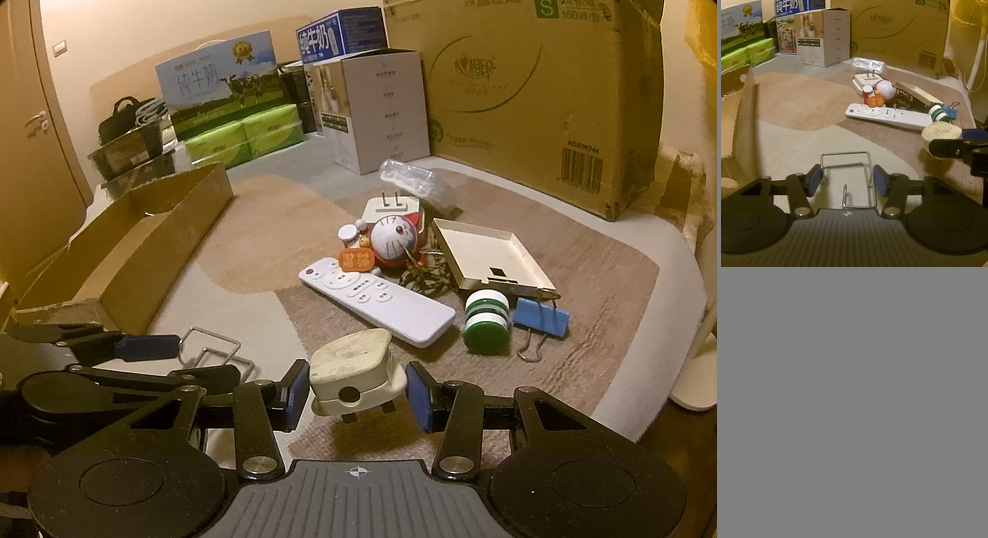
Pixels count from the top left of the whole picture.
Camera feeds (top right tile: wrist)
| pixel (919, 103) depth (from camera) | 10.5 inches |
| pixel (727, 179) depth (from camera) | 4.4 inches |
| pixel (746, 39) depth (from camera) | 16.4 inches |
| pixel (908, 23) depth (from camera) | 13.3 inches |
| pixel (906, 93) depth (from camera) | 10.8 inches |
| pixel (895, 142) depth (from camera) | 8.6 inches |
